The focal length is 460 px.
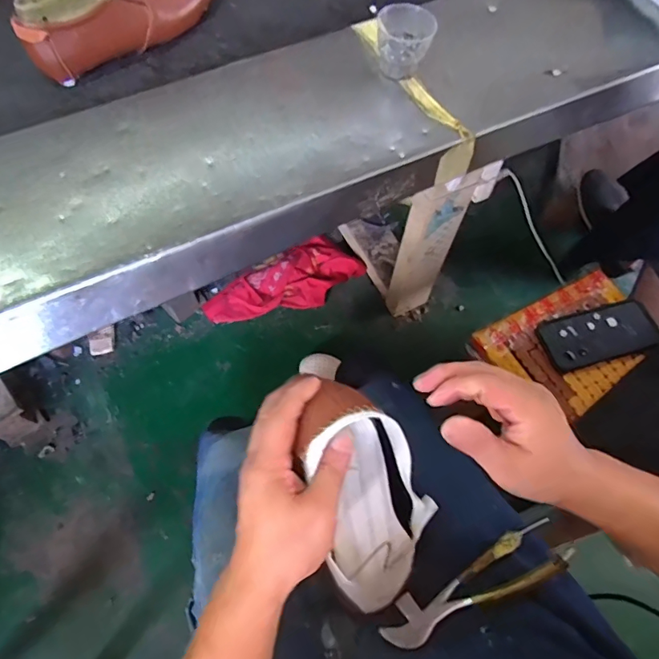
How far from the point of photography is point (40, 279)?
1.409ft

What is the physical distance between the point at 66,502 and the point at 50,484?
59mm

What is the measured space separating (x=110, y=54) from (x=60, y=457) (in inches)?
32.52

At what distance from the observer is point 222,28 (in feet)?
2.148

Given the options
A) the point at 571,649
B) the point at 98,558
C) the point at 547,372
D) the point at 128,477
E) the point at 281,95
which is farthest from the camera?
the point at 128,477

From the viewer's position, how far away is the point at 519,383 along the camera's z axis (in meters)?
0.332

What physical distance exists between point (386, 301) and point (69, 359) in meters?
0.809

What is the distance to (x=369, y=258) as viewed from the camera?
3.933 feet

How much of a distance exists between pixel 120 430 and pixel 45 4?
2.691 ft

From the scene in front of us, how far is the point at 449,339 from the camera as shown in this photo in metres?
1.236

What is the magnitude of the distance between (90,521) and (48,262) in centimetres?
74.8

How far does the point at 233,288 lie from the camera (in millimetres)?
1228

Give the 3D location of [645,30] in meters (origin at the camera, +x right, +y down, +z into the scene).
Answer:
(0.407, -0.382, 0.645)

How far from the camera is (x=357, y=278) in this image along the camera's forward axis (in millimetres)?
1228

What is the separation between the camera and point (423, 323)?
4.087 ft

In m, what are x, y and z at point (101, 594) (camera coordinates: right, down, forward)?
(-0.472, 0.549, 0.902)

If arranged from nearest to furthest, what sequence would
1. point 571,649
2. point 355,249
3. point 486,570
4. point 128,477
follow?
point 571,649 → point 486,570 → point 128,477 → point 355,249

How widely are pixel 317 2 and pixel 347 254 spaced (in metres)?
0.640

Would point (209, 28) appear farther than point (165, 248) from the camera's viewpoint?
Yes

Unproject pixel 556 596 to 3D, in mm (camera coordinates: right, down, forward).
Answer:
(216, 254, 430)

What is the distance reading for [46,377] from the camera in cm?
111.8

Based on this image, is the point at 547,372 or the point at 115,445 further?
the point at 115,445

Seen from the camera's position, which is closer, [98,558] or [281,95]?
[281,95]
